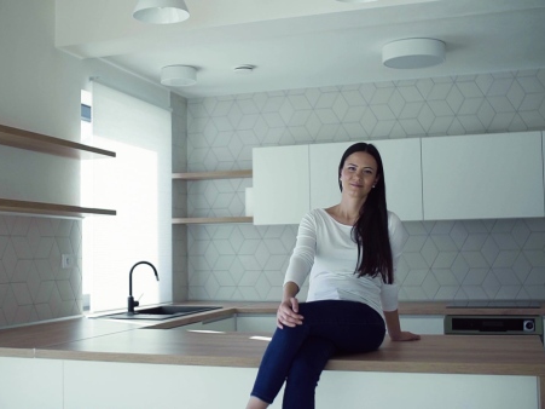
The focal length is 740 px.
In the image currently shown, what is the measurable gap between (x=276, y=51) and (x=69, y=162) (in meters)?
1.38

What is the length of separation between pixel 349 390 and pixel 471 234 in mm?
2772

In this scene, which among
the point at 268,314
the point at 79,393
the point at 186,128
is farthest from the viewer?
the point at 186,128

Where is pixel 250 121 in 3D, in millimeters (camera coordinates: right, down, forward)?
(-161, -610, 5420)

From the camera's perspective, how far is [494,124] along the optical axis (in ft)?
16.2

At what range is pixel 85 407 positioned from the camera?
9.01ft

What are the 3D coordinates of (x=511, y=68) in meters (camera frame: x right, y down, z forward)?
(1.56, -0.89, 4.89)

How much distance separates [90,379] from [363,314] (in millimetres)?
1076

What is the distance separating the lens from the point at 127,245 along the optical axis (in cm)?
466

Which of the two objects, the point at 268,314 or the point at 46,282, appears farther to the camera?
the point at 268,314

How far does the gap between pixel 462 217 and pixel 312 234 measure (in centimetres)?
224

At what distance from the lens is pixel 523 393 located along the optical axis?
89.5 inches

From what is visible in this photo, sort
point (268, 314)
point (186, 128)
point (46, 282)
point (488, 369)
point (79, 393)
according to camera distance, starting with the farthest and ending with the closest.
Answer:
1. point (186, 128)
2. point (268, 314)
3. point (46, 282)
4. point (79, 393)
5. point (488, 369)

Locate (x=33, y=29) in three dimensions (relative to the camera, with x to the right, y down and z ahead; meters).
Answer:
(-1.24, -0.91, 3.76)

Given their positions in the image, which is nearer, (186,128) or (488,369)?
(488,369)

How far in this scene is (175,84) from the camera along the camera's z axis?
4741 mm

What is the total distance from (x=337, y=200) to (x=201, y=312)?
1.13m

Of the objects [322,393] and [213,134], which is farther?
[213,134]

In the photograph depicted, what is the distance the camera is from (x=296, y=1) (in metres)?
3.47

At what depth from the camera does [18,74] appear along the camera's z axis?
3.66 m

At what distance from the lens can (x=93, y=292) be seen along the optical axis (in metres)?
4.30

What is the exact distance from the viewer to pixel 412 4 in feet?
10.8

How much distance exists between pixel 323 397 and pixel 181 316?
179 centimetres
